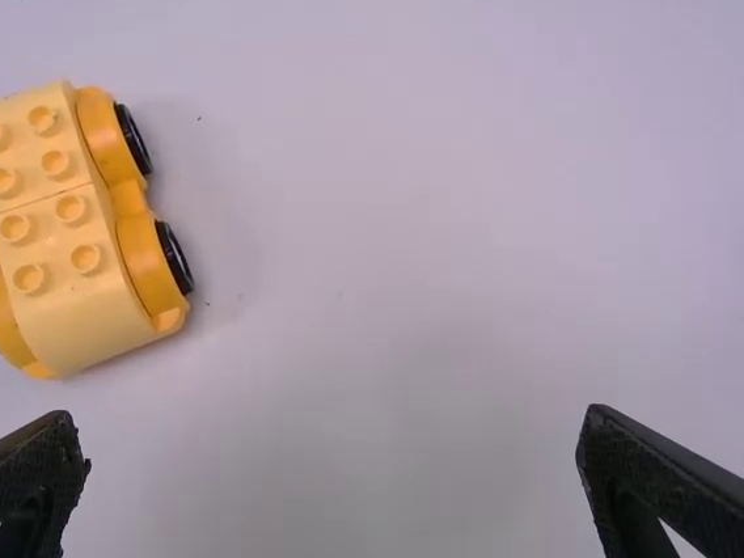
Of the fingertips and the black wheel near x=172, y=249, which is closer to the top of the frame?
the black wheel near x=172, y=249
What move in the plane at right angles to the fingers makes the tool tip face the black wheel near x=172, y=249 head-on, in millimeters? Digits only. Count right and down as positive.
[-49, -2]
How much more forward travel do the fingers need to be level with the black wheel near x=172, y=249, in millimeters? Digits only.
75
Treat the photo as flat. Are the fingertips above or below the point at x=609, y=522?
above
